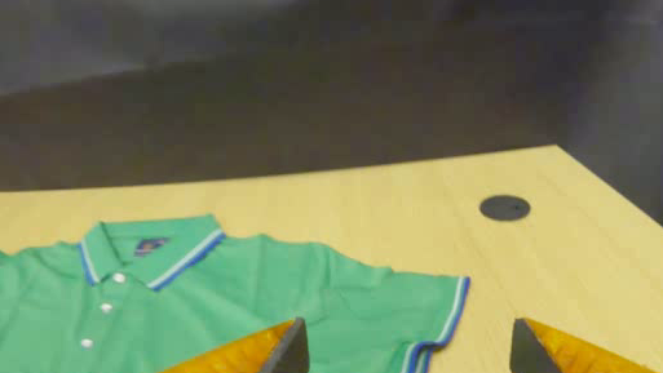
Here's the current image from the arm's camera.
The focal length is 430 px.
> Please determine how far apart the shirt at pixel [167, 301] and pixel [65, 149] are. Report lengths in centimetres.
35.2 centimetres
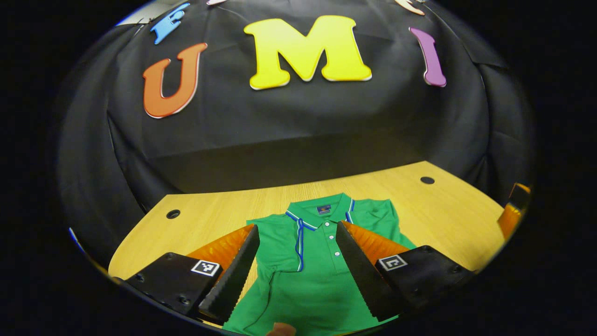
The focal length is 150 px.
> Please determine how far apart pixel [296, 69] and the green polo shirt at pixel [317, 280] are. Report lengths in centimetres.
48.1 centimetres
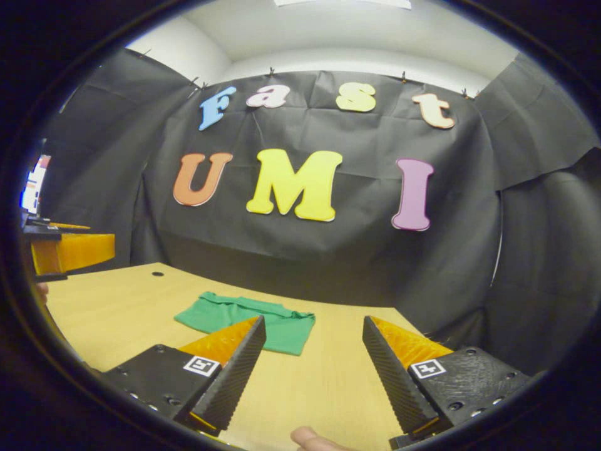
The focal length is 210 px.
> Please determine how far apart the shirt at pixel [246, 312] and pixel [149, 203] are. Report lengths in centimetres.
81.4 centimetres
